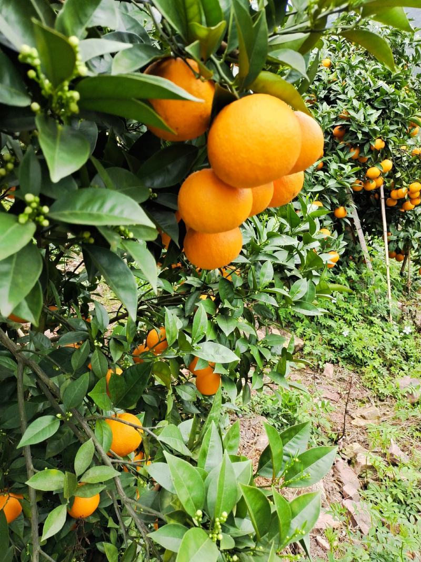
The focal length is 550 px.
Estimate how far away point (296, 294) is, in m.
1.205
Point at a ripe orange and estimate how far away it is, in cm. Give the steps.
Position in the image: (253, 141)
Endpoints: (216, 173), (292, 110)
Size in pixels = √((292 − 216)² + (173 − 110)²) = 99 px
Actual size ≈ 9.2 cm
Distance from the camera = focal length × actual size / size in pixels = 550 × 9.2 / 99 = 51.1 cm
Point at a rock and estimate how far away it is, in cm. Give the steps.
Position in the image: (346, 478)
Endpoints: (338, 460), (353, 494)
Size in pixels = √((353 − 338)² + (494 − 460)²) = 37 px
Actual size ≈ 14.3 cm
Distance from the camera = focal length × actual size / size in pixels = 550 × 14.3 / 37 = 212.6 cm
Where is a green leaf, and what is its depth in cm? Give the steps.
Position in the image: (98, 208)
Endpoints: (51, 205), (144, 213)
Size in pixels = √((144 − 51)² + (213 − 205)²) = 93 px
Actual size ≈ 8.2 cm
Distance from the camera = focal length × actual size / size in pixels = 550 × 8.2 / 93 = 48.5 cm
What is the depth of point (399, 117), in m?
3.011
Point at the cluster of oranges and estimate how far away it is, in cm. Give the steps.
Position in the image: (233, 160)
Endpoints: (194, 61), (236, 255)
Size in pixels = √((236 − 194)² + (255 − 61)²) = 198 px
Actual size ≈ 19.5 cm
Distance from the camera = focal length × actual size / size in pixels = 550 × 19.5 / 198 = 54.2 cm
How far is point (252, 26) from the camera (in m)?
0.517
